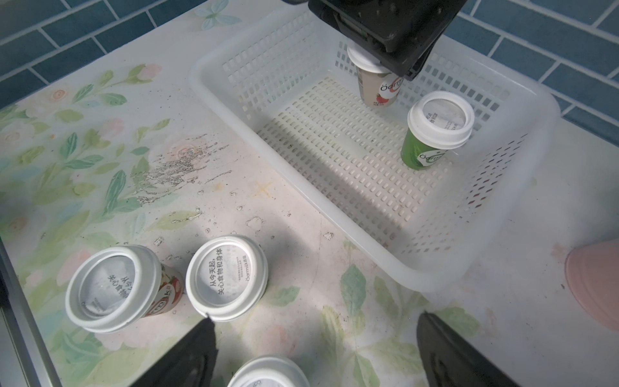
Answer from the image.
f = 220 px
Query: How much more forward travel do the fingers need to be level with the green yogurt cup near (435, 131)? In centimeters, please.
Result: It's 18.5 centimeters.
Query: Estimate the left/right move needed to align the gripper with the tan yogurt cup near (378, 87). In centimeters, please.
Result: Best guess: 6.9 centimeters to the right.
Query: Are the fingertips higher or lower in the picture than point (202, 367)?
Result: In the picture, the fingertips appear higher than point (202, 367).
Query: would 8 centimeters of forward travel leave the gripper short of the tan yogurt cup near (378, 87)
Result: Yes
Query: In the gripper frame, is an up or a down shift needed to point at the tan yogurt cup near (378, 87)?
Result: In the gripper's own frame, the vertical direction toward the tan yogurt cup near (378, 87) is up.
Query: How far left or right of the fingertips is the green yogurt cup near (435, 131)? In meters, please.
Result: 0.134 meters to the right to line up with the green yogurt cup near (435, 131).
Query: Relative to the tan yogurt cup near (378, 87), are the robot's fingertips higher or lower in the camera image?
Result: The robot's fingertips are lower in the camera image.
